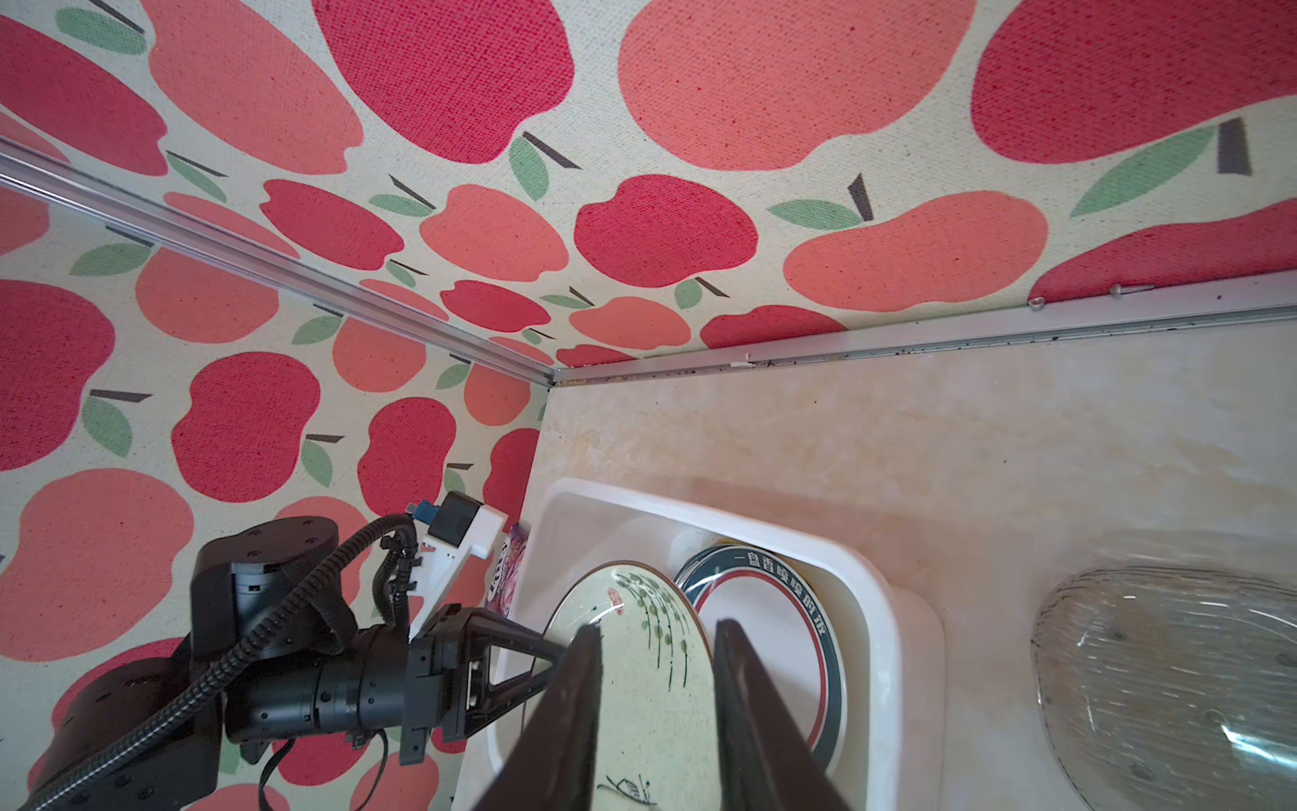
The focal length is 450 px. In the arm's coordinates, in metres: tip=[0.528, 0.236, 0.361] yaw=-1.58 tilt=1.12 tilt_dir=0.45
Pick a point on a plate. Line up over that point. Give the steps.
Plate: at (736, 581)
Where the gripper would land: (907, 652)
Gap right in the image ≈ -0.171 m
Gap up in the image ≈ 0.051 m
Image right, in the arm's axes = (cos(yaw), sin(yaw)) = (cos(-1.58), sin(-1.58)) = (-0.009, -1.000)
Image up, in the arm's axes = (-sin(yaw), cos(yaw)) = (1.000, -0.009)
Move = gap right × image right + gap up × image up = -0.171 × (-0.009, -1.000) + 0.051 × (1.000, -0.009) = (0.053, 0.171) m
New position = tip + move = (0.528, 0.236) + (0.053, 0.171) = (0.581, 0.407) m
Length of the move = √(0.053² + 0.171²) = 0.179 m
Lined up already (within 0.02 m)? 0.179 ≥ 0.02, so no
